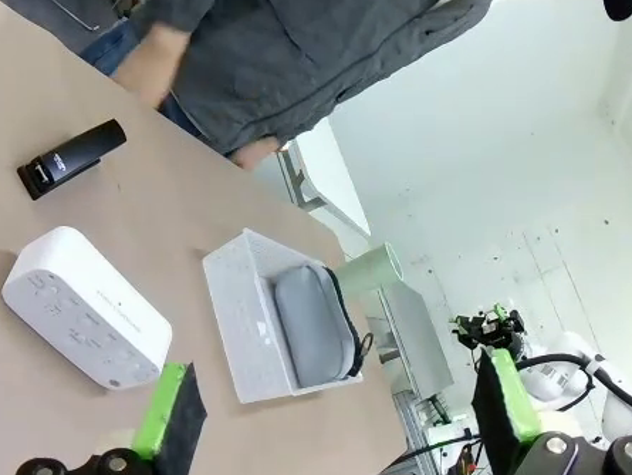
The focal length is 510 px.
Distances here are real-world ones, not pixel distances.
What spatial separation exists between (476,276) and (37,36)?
3.761 meters

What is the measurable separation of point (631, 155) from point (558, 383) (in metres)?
3.292

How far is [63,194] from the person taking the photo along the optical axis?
1.470 ft

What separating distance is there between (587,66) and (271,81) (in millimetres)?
3490

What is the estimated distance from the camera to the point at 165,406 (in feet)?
0.372

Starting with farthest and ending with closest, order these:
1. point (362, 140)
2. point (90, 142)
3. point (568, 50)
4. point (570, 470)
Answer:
point (362, 140), point (568, 50), point (90, 142), point (570, 470)

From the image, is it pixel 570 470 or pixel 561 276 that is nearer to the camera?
pixel 570 470

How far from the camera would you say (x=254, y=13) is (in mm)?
723

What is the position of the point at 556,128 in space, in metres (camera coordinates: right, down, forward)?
(2.009, -0.901, 3.902)

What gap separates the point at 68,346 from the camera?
1.184ft

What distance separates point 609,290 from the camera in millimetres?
3352

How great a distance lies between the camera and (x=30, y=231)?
1.283ft

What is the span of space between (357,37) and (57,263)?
61.1 centimetres

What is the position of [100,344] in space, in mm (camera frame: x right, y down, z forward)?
(-163, 82, 359)

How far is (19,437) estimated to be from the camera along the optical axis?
0.970 ft

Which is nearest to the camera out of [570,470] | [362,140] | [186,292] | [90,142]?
[570,470]

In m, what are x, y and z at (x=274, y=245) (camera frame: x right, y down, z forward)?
(-0.057, 0.011, 0.707)

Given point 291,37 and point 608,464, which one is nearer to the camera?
point 608,464

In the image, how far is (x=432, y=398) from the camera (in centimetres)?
232.4

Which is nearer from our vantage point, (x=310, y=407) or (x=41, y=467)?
(x=41, y=467)

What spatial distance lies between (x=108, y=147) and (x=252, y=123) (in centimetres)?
41.7

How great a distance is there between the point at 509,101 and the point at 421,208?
1.144m

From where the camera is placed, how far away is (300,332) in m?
0.725
